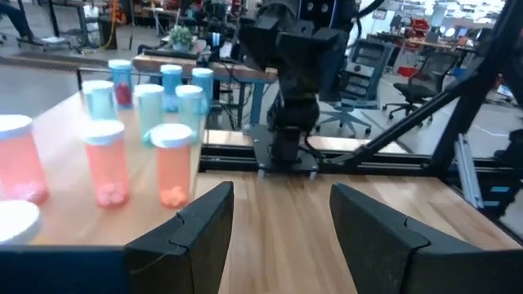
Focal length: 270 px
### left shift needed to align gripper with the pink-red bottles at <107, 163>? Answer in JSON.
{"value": true}

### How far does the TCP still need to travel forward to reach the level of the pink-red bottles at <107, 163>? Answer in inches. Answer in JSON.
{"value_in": 2.7}

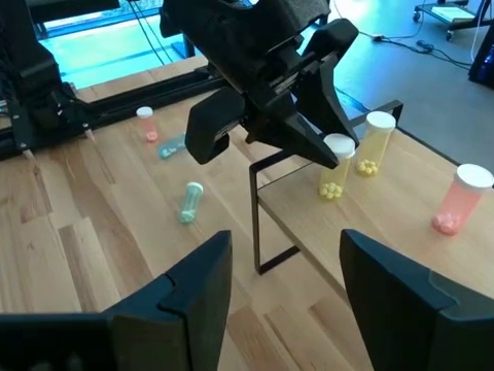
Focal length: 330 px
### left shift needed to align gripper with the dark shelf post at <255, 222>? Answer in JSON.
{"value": true}

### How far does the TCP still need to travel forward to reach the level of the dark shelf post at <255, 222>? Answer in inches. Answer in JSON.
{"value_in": 8.7}

